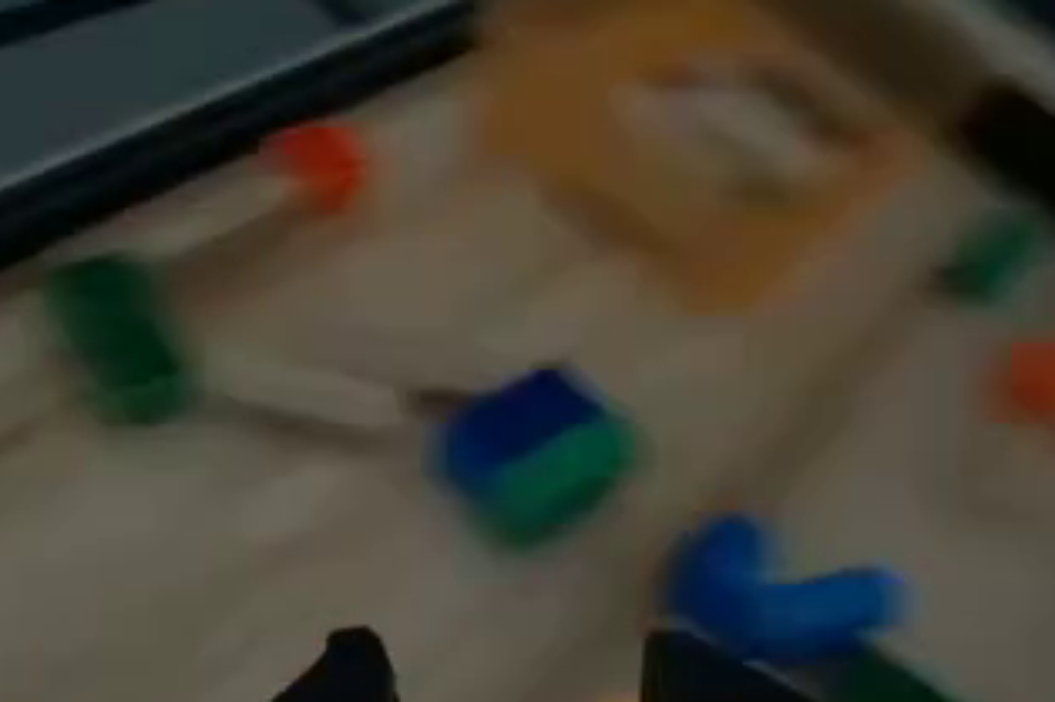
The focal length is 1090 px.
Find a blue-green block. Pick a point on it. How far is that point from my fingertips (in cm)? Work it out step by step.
Where the fingertips would meet: at (528, 690), depth: about 11.0 cm
Blue-green block: at (529, 448), depth: about 40.6 cm
Ahead = object depth - fingertip depth = 40.6 - 11.0 = 29.6 cm
Right of the fingertips: about 2.8 cm
Down from the fingertips: about -3.8 cm
Distance = sqrt(ahead^2 + right^2 + down^2) = sqrt(29.6^2 + 2.8^2 + (-3.8)^2) = 30.0 cm
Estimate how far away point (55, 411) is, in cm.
39.0
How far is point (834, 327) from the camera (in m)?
0.53
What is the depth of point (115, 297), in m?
0.40
